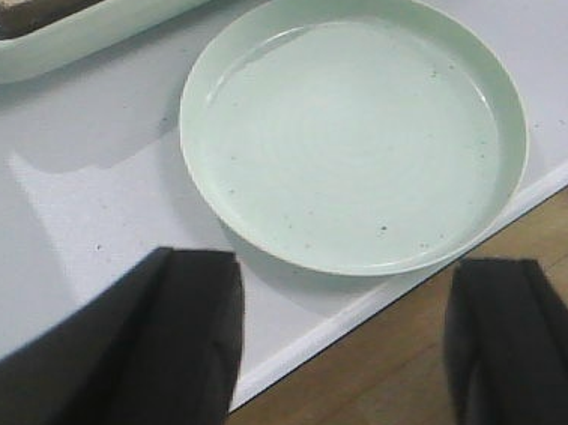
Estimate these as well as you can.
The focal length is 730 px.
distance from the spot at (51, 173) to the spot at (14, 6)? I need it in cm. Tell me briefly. About 8.8 centimetres, straight-line.
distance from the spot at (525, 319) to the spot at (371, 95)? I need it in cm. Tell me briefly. About 32.9 centimetres, straight-line.
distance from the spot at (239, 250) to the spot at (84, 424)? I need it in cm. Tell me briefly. About 29.3 centimetres, straight-line.
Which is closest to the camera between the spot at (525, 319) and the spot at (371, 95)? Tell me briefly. The spot at (525, 319), by the look of it.
